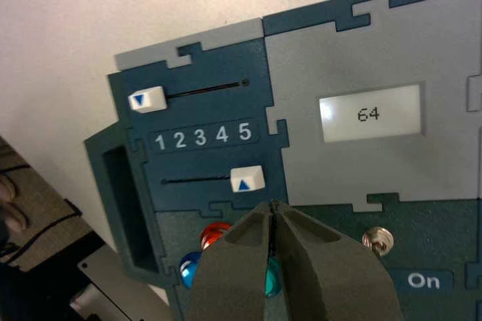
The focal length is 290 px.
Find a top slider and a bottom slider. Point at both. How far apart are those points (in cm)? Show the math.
Top slider: at (147, 100), depth ≈ 16.6 cm
Bottom slider: at (246, 178), depth ≈ 16.3 cm
Difference across the image ≈ 7.4 cm
Depth difference = 16.6 − 16.3 = 0.3 cm
Total distance = √(difference across the image² + depth difference²) = √(7.4² + 0.3²) = 7.4 cm
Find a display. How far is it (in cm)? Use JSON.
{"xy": [371, 114], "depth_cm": 15.0}
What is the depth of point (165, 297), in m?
0.351
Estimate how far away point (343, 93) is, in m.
0.151
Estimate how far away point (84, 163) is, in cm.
32.8
